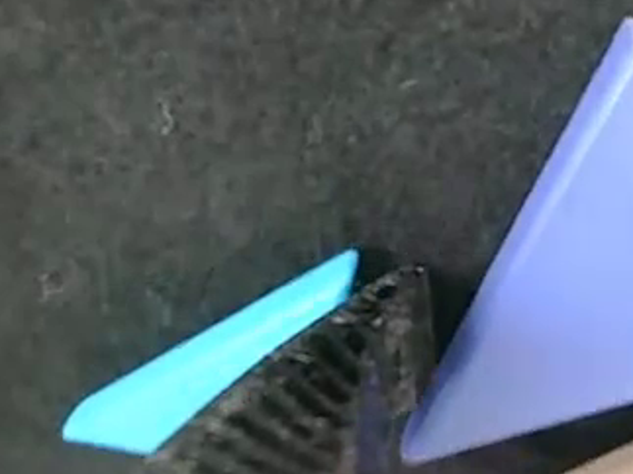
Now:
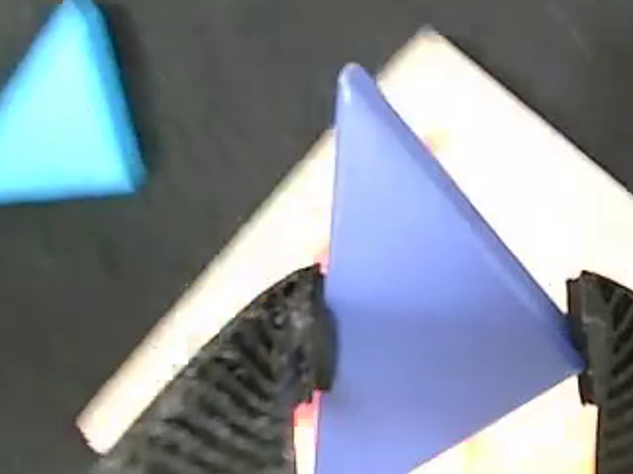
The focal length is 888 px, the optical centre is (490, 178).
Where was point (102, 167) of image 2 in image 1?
hidden
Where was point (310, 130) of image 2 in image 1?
[564, 464]
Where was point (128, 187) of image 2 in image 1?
out of view
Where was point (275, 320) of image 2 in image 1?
on the gripper
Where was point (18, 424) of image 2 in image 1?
out of view
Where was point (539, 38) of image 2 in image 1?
out of view
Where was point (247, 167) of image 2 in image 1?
out of view
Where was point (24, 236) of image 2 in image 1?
out of view
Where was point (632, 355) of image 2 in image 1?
on the gripper
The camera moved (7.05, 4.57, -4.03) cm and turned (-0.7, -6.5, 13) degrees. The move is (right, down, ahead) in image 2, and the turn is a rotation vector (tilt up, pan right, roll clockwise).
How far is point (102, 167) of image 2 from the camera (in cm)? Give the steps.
Same point in image 1: hidden, so can't triangulate
Depth ≈ 16.7 cm
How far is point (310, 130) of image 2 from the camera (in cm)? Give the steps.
Same point in image 1: (564, 464)
Lens distortion: small
With the camera's turn undone = (564, 464) rotated by (0.7, 6.5, -13) degrees = (728, 422)
Parallax in x = 728 - 310 = 418 px
Pixels from centre = 728 - 490 = 238 px
Depth = (focal length · move right - pixels from centre · move ahead) / parallax = (888 · 7.05 - 238 · (-4.03)) / 418 = (6260.4 - (-959.14)) / 418 = 7219.54 / 418 = 17.3 cm
